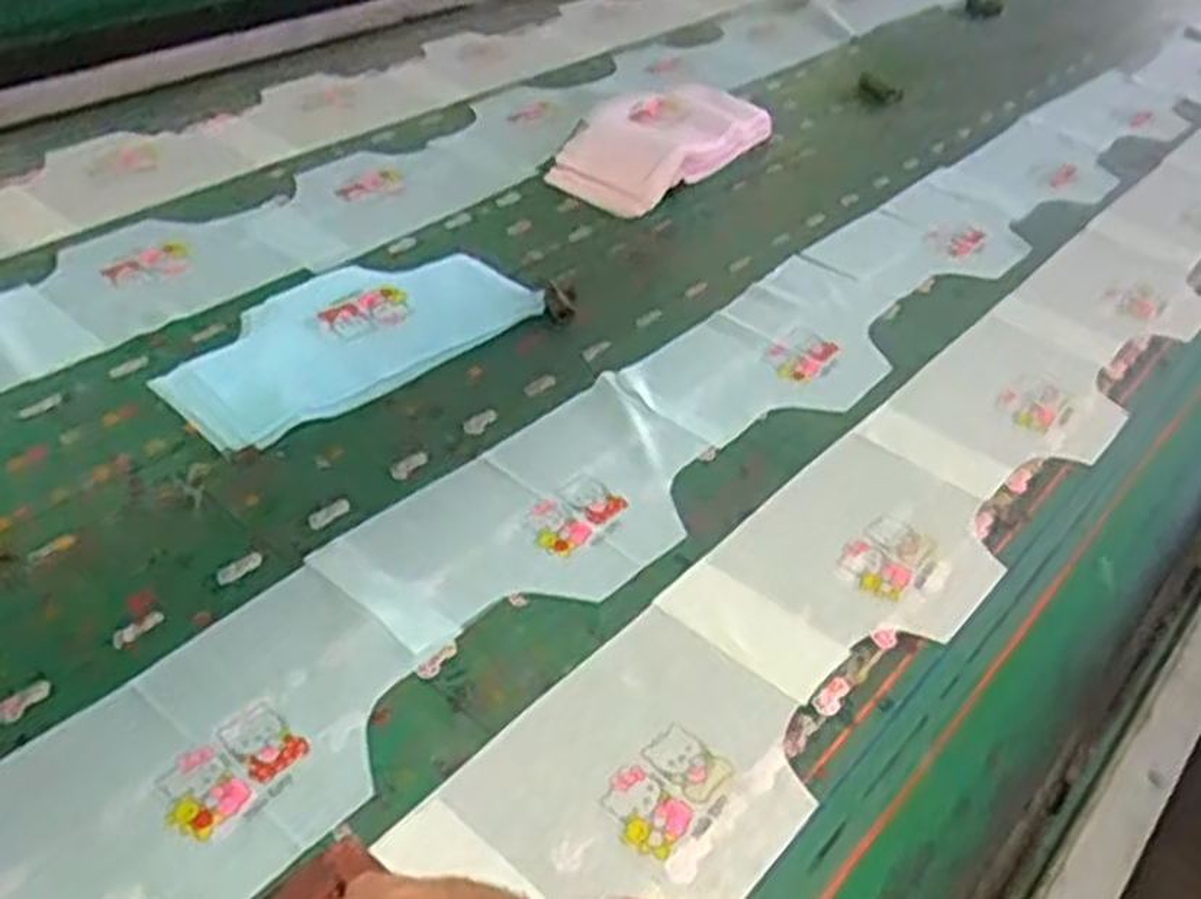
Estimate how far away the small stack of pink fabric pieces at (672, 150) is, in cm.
129.0
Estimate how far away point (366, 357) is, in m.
0.95
